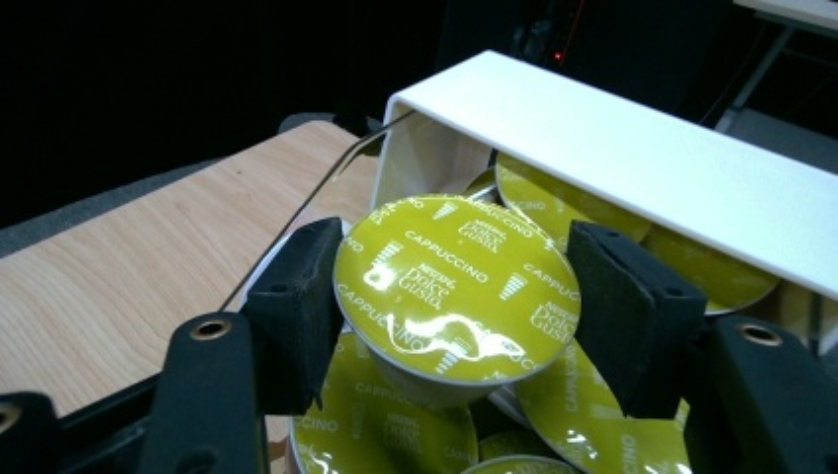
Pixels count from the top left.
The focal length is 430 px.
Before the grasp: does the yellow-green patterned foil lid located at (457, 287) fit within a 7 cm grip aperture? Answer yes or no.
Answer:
Yes.
